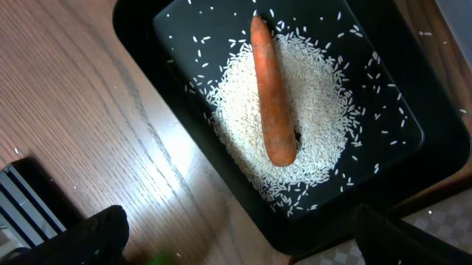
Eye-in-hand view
Question: Exercise: find the lateral displacement from the fingertips to the black tray at pixel column 435, row 135. No need to be exact.
Answer: Right by 18 centimetres.

Question: Check the distance from my fingertips to the carrot at pixel column 277, row 126. No need to be exact.
Answer: Roughly 13 centimetres.

Question: How far forward must the end effector still travel before its fingertips draw level with the black tray at pixel column 435, row 135? No need to be exact.
Answer: Roughly 12 centimetres.

